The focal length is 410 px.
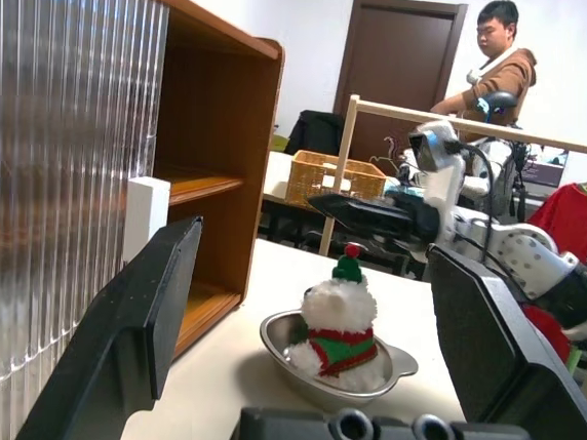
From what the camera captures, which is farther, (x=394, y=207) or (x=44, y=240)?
(x=394, y=207)

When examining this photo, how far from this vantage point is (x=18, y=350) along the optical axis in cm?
22.1

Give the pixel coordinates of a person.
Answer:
(488, 61)

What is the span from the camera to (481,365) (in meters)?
0.082

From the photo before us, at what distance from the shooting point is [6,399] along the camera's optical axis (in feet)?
0.724

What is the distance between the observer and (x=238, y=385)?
15.74 inches

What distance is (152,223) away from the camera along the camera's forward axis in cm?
27.4

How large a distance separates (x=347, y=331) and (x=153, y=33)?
29.9cm

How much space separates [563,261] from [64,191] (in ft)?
1.352

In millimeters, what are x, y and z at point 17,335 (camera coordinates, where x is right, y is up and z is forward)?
(-150, -63, 218)

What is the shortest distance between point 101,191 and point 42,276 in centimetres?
6.1

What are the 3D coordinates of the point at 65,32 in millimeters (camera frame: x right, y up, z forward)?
(-118, 97, 203)

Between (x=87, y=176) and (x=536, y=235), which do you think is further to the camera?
(x=536, y=235)

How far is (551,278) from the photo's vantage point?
0.374 m

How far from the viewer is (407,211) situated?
37.6 centimetres

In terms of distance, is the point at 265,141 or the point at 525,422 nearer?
the point at 525,422

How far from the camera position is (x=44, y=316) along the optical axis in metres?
0.232

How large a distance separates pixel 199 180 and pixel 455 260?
361 millimetres
